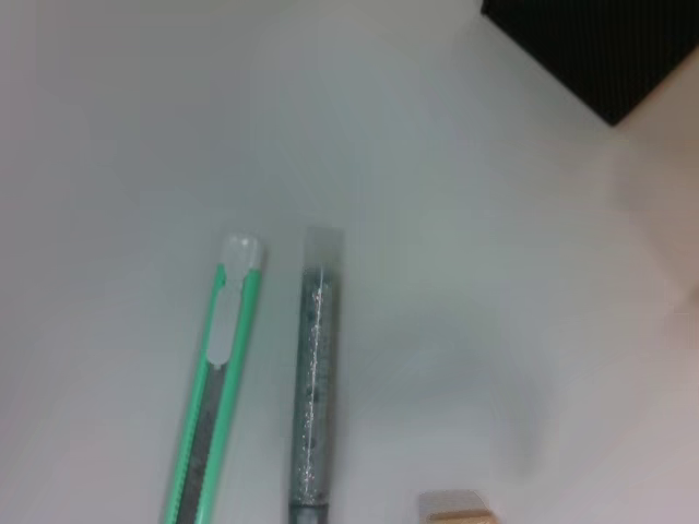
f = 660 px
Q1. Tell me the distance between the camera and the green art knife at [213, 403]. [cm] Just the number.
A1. 23.5

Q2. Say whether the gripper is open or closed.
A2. I can't tell whether the gripper is open or closed, because its fingers can't be clearly made out in the photo.

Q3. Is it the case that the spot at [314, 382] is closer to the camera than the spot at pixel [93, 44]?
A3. Yes.

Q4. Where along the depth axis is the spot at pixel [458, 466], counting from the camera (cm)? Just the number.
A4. 23.4

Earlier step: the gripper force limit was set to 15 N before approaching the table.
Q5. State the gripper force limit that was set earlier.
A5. The gripper force limit was set to 15 N.

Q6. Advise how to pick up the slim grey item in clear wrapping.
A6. Grip gently across its narrow middle.

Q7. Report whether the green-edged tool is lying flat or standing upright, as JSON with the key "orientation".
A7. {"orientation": "lying flat"}

